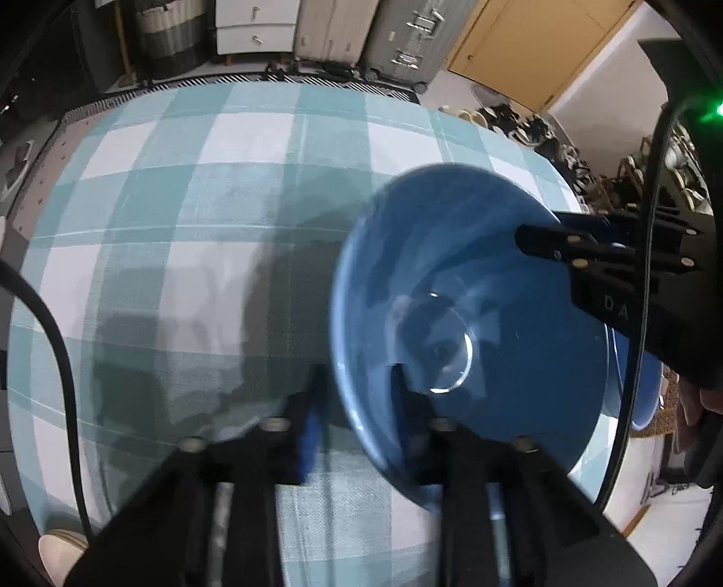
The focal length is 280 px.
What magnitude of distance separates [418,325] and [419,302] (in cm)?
1.4

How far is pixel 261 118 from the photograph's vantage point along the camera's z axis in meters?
0.199

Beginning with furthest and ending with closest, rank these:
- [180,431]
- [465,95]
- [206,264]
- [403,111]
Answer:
1. [465,95]
2. [403,111]
3. [206,264]
4. [180,431]

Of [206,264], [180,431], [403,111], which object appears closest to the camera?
[180,431]

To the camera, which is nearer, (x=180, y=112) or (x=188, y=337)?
(x=188, y=337)

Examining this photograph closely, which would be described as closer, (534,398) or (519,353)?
(534,398)

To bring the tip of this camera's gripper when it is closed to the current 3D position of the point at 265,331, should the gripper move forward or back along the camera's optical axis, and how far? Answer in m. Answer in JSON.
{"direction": "forward", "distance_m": 0.021}

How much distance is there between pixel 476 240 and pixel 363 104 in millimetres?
194

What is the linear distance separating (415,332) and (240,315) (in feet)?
0.345

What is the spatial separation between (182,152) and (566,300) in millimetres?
305

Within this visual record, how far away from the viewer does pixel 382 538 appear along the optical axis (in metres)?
0.127

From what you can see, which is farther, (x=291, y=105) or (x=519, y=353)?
(x=291, y=105)

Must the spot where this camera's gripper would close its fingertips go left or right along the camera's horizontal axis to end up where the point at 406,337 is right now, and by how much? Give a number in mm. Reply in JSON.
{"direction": "right", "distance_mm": 28}

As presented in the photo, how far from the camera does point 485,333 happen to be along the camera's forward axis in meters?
0.175

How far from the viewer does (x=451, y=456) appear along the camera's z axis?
64 mm

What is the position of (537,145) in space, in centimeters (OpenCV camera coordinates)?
(99.2, -85.9, 113.6)

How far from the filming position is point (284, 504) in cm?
12.3

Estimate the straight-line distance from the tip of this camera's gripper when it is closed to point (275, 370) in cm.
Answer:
5.0

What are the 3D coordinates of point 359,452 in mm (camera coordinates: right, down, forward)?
(-1, 88, 144)

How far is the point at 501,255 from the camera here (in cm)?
16.1

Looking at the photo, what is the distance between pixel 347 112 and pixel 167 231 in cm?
19.3

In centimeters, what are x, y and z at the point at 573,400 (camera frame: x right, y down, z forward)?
(12.0, 5.7, 11.4)

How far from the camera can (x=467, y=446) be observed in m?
0.068

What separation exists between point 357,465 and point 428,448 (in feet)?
0.295

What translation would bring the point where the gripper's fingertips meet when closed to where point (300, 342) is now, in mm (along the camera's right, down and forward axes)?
(-34, -10, 24)

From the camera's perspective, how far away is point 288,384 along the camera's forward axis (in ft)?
0.480

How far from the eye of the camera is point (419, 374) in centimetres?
16.3
